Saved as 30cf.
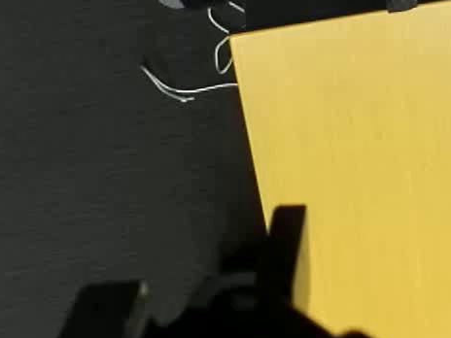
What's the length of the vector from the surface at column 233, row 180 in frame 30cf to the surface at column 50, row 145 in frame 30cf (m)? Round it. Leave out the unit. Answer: 0.4
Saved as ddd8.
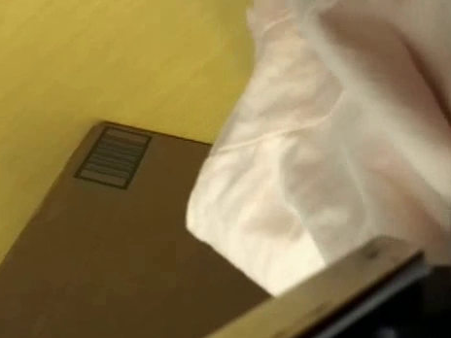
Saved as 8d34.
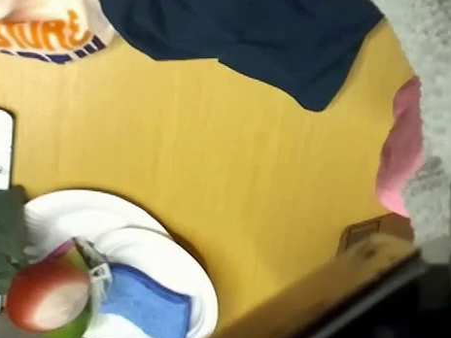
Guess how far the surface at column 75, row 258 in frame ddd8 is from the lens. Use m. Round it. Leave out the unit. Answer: 0.5
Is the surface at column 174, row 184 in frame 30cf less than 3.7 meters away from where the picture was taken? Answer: yes
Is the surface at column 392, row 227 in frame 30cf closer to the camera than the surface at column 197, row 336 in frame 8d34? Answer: yes
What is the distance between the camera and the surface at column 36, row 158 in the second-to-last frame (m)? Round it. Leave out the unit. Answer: 0.7
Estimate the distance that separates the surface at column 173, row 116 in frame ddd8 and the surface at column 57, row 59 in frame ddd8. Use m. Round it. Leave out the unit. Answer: 0.1
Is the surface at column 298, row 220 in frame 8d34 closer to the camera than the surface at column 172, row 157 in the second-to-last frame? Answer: no
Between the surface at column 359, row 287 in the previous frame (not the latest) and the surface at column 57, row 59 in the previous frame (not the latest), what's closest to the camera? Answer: surface at column 359, row 287 in the previous frame (not the latest)
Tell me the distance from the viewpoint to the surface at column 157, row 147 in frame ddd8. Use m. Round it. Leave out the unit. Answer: 0.6
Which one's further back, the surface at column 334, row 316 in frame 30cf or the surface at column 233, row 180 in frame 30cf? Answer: surface at column 233, row 180 in frame 30cf
